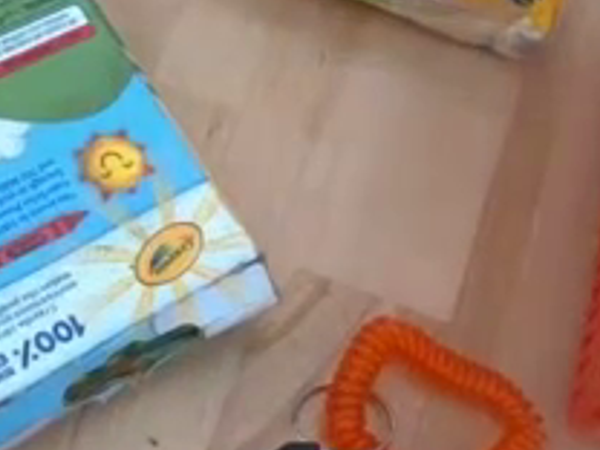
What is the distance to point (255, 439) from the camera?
22.1cm

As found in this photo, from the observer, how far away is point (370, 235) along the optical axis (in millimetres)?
244

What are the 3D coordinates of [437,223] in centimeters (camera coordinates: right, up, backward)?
(3.7, 0.0, -24.8)

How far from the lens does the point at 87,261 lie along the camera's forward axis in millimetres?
204

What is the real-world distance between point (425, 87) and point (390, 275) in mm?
56

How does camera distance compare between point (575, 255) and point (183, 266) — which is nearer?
point (183, 266)

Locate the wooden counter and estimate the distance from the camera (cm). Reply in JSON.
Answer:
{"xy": [460, 139], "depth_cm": 25.7}

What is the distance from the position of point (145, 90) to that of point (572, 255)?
0.388 ft

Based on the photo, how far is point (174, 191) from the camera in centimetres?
21.2

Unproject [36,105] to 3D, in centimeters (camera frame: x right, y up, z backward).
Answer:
(-5.6, 2.5, -21.4)

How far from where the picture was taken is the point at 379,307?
0.778 feet

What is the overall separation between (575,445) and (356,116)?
0.104 meters

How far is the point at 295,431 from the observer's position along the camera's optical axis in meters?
0.223

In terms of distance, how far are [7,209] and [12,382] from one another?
3.7 centimetres

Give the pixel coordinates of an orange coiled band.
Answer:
(431, 419)

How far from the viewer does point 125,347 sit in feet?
0.657

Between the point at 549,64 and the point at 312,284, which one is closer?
the point at 312,284

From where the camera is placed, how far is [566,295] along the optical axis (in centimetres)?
24.5
